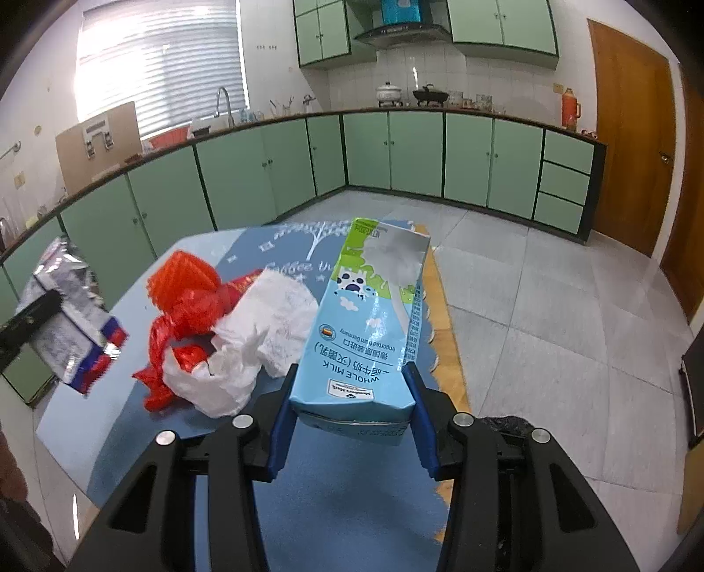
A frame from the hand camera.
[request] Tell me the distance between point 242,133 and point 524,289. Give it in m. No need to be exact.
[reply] 1.80 meters.
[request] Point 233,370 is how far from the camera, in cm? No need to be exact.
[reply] 20 centimeters.
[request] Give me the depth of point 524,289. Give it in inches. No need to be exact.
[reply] 43 inches.
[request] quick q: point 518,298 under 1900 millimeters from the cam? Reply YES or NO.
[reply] YES.
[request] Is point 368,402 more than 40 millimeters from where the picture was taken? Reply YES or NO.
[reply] YES.
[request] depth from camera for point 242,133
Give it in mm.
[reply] 1347 millimeters.
